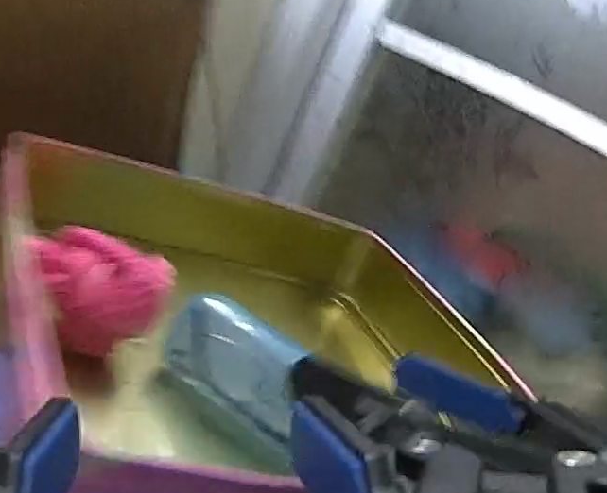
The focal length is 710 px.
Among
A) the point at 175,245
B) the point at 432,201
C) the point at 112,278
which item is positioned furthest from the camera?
the point at 432,201

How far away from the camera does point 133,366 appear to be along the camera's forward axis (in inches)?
14.78

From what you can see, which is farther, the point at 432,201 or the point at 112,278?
the point at 432,201

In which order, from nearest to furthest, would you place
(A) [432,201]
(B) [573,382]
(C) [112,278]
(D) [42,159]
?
(C) [112,278]
(D) [42,159]
(B) [573,382]
(A) [432,201]

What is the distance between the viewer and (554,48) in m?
0.61

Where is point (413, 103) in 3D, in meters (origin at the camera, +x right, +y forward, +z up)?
(0.112, 0.687, 0.141)

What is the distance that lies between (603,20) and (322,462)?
58.0cm

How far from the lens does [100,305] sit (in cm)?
34.1

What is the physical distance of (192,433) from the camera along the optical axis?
0.34 meters

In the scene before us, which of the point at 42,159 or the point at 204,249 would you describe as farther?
the point at 204,249

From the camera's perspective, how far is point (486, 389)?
278mm

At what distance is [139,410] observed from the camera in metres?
0.34

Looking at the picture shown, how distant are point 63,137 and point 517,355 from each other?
44.8 centimetres

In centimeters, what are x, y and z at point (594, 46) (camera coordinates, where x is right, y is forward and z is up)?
(26.9, 58.6, 17.8)

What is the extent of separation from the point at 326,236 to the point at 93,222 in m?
0.19

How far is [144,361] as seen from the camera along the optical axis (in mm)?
384

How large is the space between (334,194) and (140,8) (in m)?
0.30

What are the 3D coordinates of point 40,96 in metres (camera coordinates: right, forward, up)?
(-0.193, 0.490, 0.113)

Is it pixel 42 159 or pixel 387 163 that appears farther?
pixel 387 163

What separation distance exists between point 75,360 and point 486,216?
427 mm

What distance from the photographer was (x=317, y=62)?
0.73 metres

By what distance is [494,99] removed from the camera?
64.1 cm

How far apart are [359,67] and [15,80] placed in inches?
14.33
